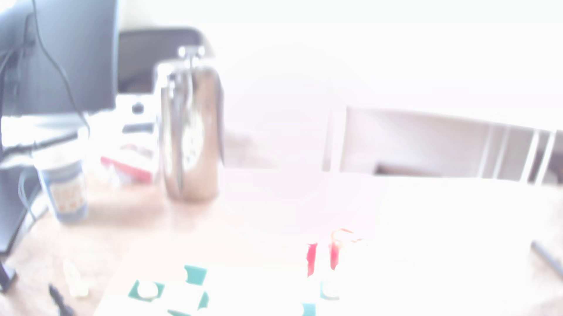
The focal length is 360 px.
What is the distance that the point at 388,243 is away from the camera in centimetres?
42.0

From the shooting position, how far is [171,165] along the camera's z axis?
459mm

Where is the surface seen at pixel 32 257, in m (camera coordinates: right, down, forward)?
(-0.327, 0.115, 0.311)

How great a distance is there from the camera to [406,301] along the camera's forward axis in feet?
1.065

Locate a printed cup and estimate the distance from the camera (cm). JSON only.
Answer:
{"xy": [65, 189], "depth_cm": 36.2}

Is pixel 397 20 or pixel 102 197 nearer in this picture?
pixel 102 197

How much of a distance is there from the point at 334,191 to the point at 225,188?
162 millimetres

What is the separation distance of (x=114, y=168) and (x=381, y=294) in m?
0.421

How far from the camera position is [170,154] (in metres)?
0.452

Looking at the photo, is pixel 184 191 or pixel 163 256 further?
pixel 184 191

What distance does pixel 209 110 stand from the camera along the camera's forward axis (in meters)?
0.443

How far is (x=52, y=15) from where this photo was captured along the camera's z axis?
55.2 centimetres

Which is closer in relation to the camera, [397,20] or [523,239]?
[523,239]

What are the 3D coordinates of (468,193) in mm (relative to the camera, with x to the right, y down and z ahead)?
(295, 49, 555)

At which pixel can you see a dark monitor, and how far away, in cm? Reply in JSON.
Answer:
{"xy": [75, 55], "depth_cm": 60.1}

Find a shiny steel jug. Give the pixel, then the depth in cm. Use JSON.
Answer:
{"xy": [192, 133], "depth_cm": 44.3}

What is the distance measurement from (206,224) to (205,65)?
0.199 metres

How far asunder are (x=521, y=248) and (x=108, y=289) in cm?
52.1

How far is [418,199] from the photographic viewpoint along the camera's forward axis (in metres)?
0.529

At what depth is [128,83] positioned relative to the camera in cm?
84.9
